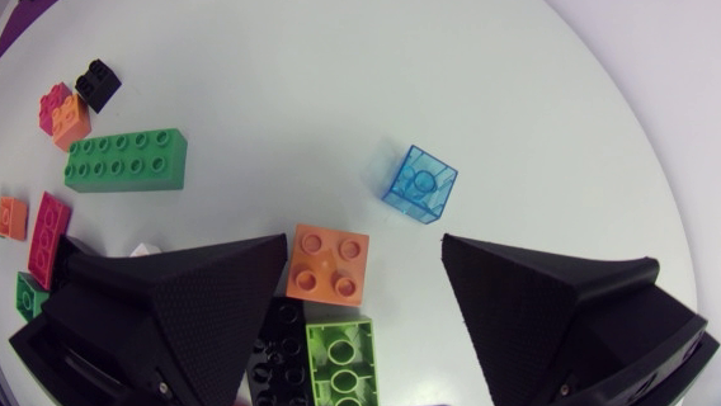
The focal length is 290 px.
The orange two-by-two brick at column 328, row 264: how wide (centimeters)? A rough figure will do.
approximately 3 centimeters

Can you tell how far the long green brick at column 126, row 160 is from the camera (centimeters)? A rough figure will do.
approximately 12 centimeters

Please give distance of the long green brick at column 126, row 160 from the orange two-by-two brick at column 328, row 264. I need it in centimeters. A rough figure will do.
approximately 13 centimeters

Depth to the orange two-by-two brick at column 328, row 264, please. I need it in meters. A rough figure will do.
approximately 0.11 meters

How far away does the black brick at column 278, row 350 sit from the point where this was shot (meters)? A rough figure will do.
approximately 0.11 meters

